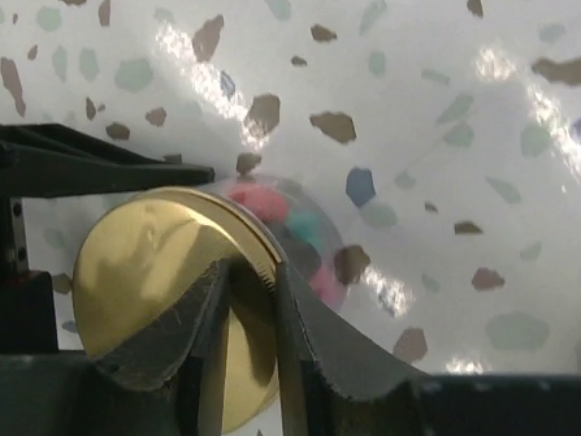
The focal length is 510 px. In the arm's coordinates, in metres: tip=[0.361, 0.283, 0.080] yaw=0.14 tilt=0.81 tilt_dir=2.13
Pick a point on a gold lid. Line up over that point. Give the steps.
Gold lid: pixel (154, 244)
Where the gripper would land: (250, 273)
Error right in the image ≈ -0.034 m
Error up in the image ≈ 0.006 m
Image right, in the arm's axes = (cos(yaw), sin(yaw)) = (cos(0.14), sin(0.14)) = (0.990, 0.140)
Image up, in the arm's axes = (-sin(yaw), cos(yaw)) = (-0.140, 0.990)
Move = error right × image right + error up × image up = -0.034 × (0.990, 0.140) + 0.006 × (-0.140, 0.990) = (-0.035, 0.001) m
Goal = tip + move = (0.361, 0.283) + (-0.035, 0.001) = (0.326, 0.284) m
Length of the move = √((-0.035)² + 0.001²) = 0.035 m
Lined up already (within 0.02 m)? 0.035 ≥ 0.02, so no
